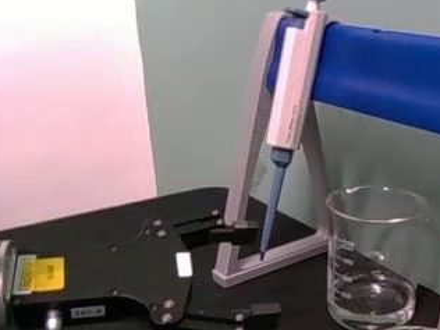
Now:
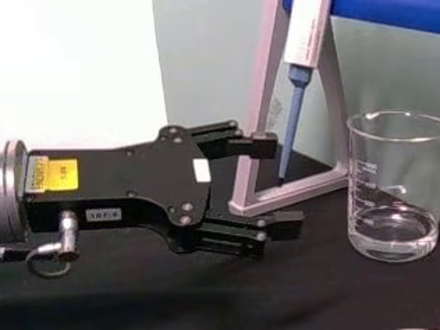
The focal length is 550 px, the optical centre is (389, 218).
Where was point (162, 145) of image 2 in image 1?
[146, 239]
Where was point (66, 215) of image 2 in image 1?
[51, 314]
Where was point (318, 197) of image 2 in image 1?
[299, 262]
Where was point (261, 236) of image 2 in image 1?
out of view
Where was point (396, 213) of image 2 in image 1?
[374, 283]
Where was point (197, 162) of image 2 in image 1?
[179, 256]
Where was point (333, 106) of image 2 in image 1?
[315, 173]
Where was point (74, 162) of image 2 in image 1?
[61, 260]
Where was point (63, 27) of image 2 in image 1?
[54, 86]
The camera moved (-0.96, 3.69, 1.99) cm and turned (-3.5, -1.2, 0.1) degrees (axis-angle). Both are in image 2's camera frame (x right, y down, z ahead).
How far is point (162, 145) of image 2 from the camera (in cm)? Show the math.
Match in image 1: (146, 239)
Lens distortion: small
With the camera's turn undone = (146, 239) rotated by (3.5, 1.2, -0.1) degrees = (160, 206)
Disparity in y = 206 − 145 = 61 px
Pixels from centre = 206 − 218 = -12 px
Depth = (focal length × move down − pixels from centre × move ahead) ÷ disparity = (550 × 3.69 − (-12) × 1.99) ÷ 61 = (2029.5 − (-23.88)) ÷ 61 = 2053.38 ÷ 61 = 33.7 cm
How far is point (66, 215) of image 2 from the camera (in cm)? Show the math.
Match in image 1: (51, 314)
Lens distortion: small
With the camera's turn undone = (51, 314) rotated by (3.5, 1.2, -0.1) degrees = (70, 279)
Disparity in y = 279 − 215 = 64 px
Pixels from centre = 279 − 218 = 61 px
Depth = (focal length × move down − pixels from centre × move ahead) ÷ disparity = (550 × 3.69 − 61 × 1.99) ÷ 64 = (2029.5 − 121.39) ÷ 64 = 1908.11 ÷ 64 = 29.8 cm
